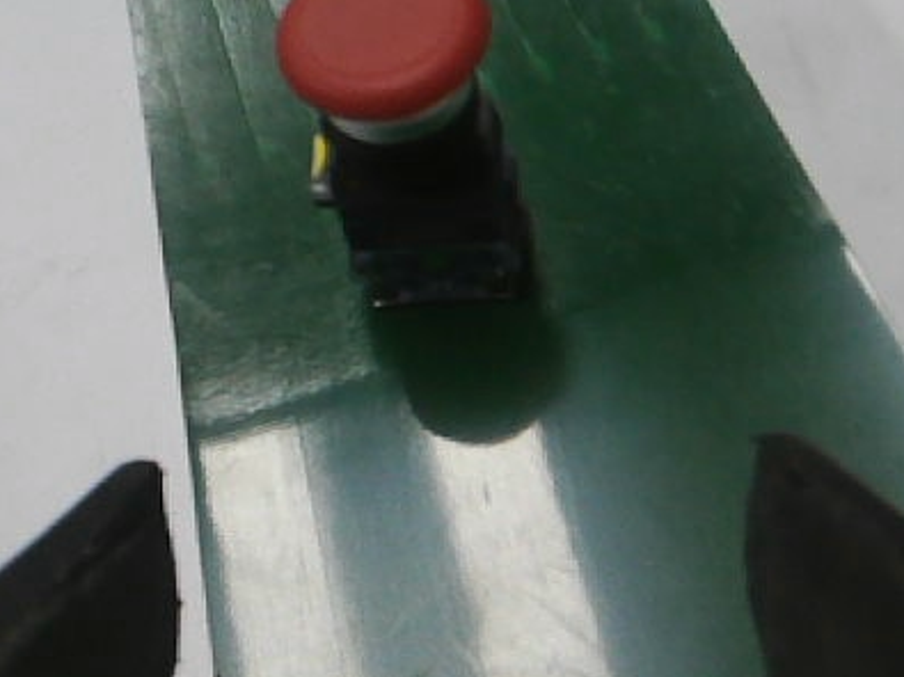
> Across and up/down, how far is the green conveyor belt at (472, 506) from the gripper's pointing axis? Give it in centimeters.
right 0.1 / down 5.8
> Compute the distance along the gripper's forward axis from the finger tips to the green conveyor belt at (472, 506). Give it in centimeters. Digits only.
9.0
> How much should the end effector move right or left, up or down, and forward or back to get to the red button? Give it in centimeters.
left 1.4 / up 3.6 / forward 8.7
